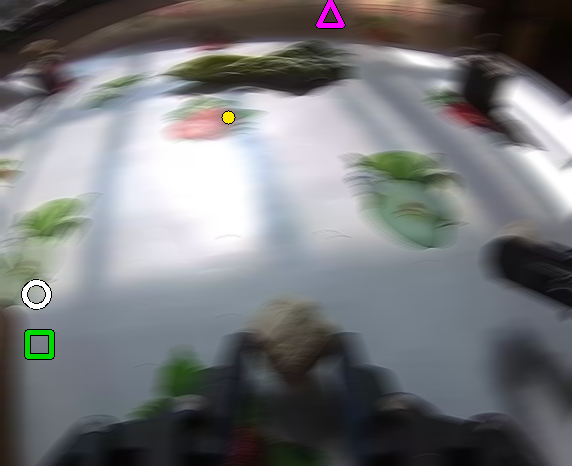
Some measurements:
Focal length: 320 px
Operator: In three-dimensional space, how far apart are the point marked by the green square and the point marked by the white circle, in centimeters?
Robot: 3.6 cm
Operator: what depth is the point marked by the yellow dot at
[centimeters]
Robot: 25.9 cm
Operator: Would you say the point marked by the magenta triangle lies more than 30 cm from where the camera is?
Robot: Yes
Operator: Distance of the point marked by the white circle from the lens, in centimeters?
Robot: 15.1 cm
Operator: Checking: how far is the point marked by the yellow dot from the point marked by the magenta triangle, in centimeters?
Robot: 34.0 cm
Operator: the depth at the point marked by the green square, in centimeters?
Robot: 13.0 cm
